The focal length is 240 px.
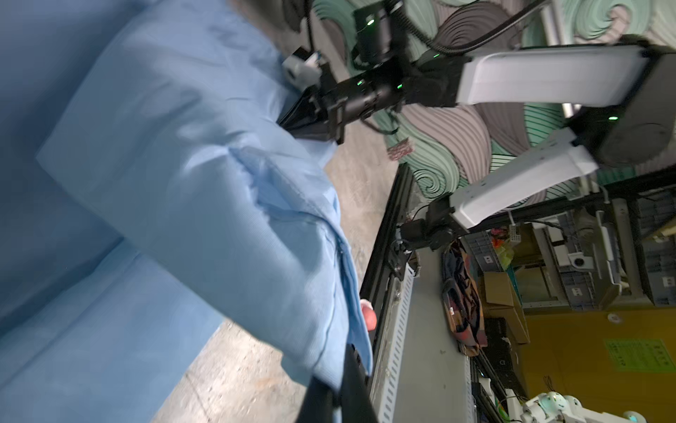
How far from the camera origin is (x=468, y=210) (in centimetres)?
43.3

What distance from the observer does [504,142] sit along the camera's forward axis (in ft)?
2.166

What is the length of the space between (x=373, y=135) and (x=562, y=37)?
419mm

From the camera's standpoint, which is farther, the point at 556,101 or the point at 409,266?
the point at 409,266

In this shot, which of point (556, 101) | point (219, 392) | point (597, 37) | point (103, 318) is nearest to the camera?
point (103, 318)

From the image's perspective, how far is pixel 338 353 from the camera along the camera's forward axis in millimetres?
80

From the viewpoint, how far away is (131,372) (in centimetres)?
16.8

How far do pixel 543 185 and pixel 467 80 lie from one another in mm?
196

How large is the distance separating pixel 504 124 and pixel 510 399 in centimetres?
85.0

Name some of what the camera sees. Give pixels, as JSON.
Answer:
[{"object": "blue cloth", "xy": [190, 190]}]

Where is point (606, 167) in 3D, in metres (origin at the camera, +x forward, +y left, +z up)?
(0.313, -0.363, 0.062)

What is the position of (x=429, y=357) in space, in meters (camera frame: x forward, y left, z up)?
(0.525, -0.213, -0.290)

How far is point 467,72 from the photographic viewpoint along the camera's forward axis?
0.304 metres

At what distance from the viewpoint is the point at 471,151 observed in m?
0.702

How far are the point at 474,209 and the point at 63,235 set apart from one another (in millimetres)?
514

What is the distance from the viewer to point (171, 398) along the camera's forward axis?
0.188 meters

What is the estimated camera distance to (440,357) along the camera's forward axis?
22.22 inches

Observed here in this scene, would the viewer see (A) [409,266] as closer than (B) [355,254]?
No
